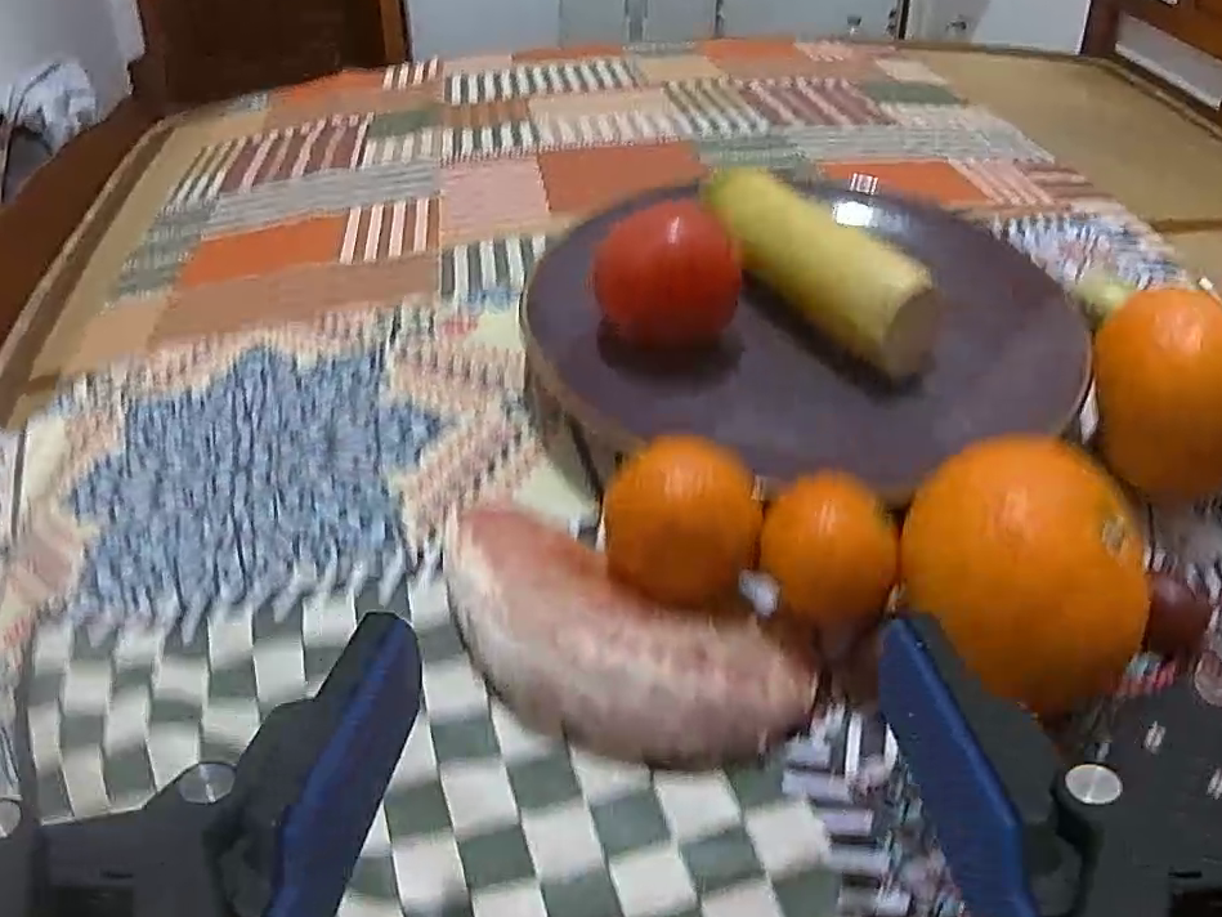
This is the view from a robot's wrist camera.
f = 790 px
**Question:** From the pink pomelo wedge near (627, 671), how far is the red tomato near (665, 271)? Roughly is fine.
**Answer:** 0.12m.

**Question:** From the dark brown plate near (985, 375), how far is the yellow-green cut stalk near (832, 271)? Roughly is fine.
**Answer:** 0.06m.

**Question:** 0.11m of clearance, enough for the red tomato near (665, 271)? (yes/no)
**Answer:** Yes.

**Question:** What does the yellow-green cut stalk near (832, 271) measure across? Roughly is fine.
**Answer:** 0.03m.

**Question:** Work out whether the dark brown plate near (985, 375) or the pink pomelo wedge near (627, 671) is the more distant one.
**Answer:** The dark brown plate.

